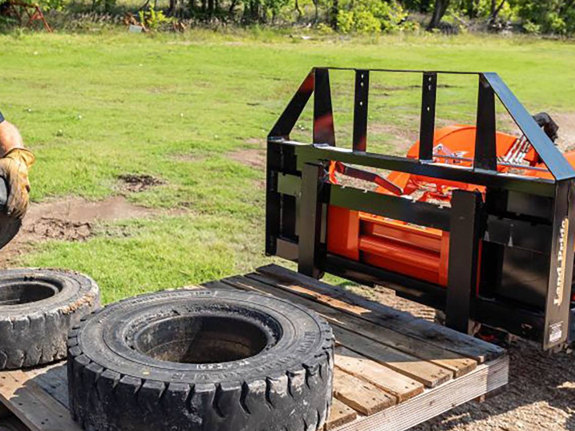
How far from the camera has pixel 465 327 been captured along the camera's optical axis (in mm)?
3487

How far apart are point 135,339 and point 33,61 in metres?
19.8

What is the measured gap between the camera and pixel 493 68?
1012 inches

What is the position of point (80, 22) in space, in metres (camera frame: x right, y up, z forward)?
(-9.04, 8.41, 32.83)

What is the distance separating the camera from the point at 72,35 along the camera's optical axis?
29.5 meters

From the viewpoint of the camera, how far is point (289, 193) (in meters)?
4.20

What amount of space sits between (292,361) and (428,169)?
1.46 meters

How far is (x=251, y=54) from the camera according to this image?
26564 millimetres

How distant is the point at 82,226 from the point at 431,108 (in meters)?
4.70

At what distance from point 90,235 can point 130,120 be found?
600cm

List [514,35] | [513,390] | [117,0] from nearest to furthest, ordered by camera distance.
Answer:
[513,390] < [117,0] < [514,35]

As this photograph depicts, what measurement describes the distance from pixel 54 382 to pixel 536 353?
11.5 feet

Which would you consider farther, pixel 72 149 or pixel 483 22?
pixel 483 22

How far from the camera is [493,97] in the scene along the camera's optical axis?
10.5 ft

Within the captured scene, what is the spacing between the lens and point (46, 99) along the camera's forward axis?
1454cm

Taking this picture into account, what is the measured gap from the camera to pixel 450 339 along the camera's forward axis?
3195 mm

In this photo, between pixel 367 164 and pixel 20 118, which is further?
pixel 20 118

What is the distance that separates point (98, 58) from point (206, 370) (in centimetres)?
2162

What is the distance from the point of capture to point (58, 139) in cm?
1099

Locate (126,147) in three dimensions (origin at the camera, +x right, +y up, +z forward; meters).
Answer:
(-2.29, 0.98, 10.79)

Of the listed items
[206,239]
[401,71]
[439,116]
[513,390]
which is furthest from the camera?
[439,116]

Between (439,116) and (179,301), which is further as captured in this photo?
(439,116)

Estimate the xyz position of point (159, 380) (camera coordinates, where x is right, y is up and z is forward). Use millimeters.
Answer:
(-365, -469, 2188)
